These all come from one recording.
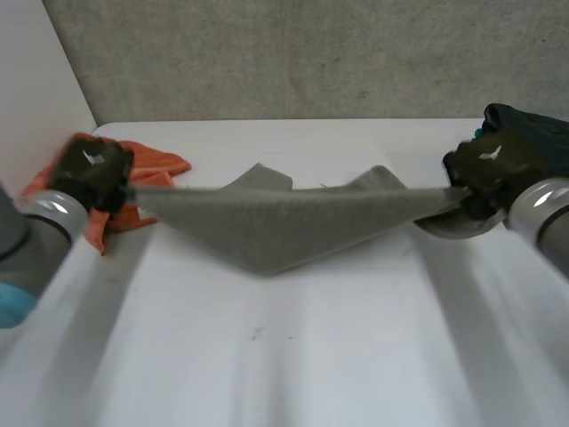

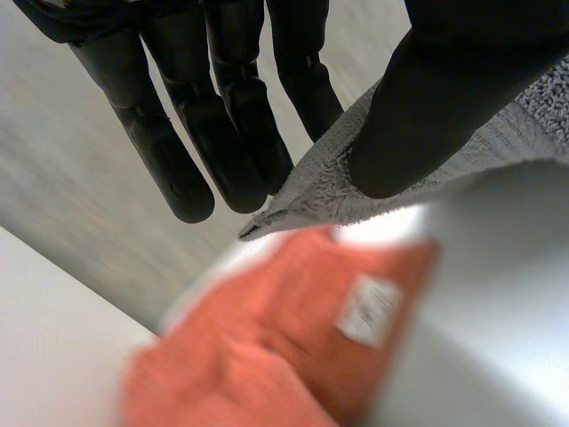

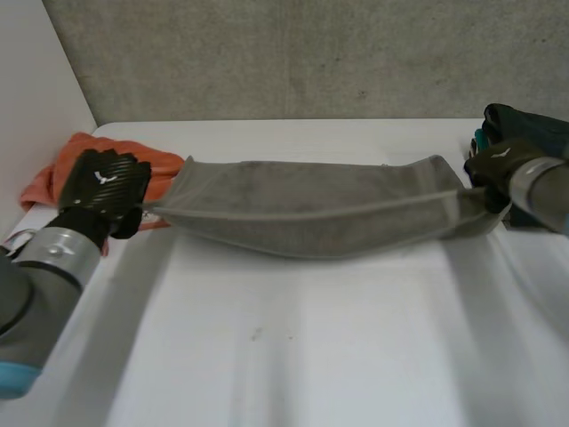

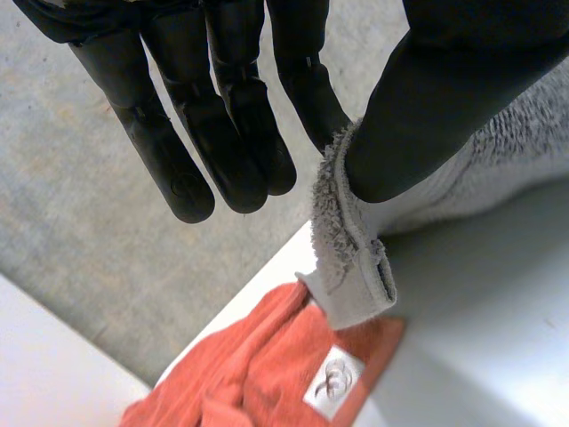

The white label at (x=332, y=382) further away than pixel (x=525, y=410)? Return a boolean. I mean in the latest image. True
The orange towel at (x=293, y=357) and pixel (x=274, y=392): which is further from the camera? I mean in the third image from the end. The orange towel at (x=293, y=357).
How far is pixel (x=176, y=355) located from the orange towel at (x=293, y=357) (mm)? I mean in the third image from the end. 177 millimeters.
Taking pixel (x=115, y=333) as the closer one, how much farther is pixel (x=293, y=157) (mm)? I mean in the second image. 98 millimeters.
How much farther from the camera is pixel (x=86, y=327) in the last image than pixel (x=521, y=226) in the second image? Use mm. 387 millimeters.
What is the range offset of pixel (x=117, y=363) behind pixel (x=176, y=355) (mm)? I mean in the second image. 126 millimeters.
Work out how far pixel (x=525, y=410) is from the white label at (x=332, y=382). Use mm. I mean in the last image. 141 millimeters.
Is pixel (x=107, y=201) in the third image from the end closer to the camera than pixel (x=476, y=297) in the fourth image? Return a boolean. False
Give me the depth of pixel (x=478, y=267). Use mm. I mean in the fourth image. 283 millimeters.
